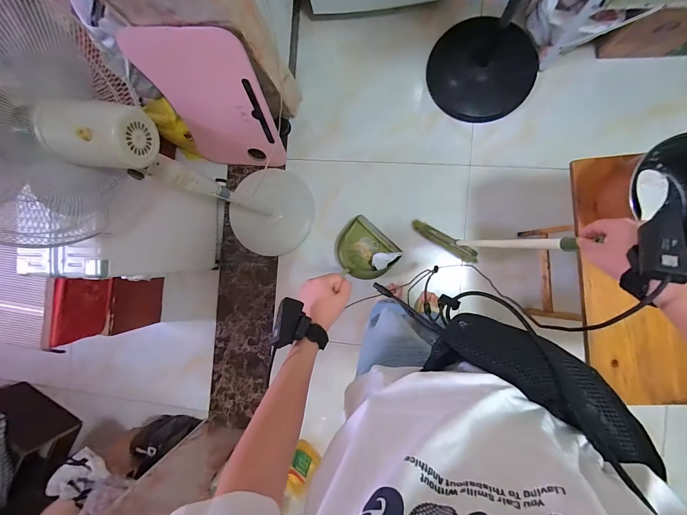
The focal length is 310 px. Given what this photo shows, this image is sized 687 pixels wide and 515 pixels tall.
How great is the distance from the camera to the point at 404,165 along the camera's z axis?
1.365 meters

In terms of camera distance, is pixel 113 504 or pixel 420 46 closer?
pixel 113 504

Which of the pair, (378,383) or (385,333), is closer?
(378,383)

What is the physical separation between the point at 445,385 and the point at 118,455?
1.572 m

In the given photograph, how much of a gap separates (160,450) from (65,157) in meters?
1.237

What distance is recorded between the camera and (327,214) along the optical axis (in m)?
1.382

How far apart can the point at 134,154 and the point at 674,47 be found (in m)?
1.821

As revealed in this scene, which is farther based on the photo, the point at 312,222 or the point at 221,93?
the point at 312,222

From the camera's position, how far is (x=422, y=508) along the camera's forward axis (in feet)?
0.680

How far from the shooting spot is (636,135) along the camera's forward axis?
132.3 cm

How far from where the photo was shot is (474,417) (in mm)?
281

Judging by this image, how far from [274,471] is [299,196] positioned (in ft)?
3.742

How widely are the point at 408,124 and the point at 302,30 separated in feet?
2.031

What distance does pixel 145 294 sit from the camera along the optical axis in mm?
1357

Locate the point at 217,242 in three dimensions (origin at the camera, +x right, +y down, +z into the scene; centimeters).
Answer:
(-59.0, -6.9, 144.7)

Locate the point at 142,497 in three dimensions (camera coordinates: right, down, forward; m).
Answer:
(-0.664, 0.794, 1.020)

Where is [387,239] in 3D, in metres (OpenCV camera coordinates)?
(0.192, -0.078, 1.339)

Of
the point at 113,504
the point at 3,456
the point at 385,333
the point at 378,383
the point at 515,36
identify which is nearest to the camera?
the point at 378,383

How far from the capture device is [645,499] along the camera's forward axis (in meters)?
0.223

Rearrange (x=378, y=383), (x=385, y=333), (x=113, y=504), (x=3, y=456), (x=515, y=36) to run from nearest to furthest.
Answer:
(x=378, y=383) < (x=385, y=333) < (x=113, y=504) < (x=515, y=36) < (x=3, y=456)

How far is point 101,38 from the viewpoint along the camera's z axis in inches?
35.28

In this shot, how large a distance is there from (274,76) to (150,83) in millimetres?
419

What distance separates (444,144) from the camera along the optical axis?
1.327 metres
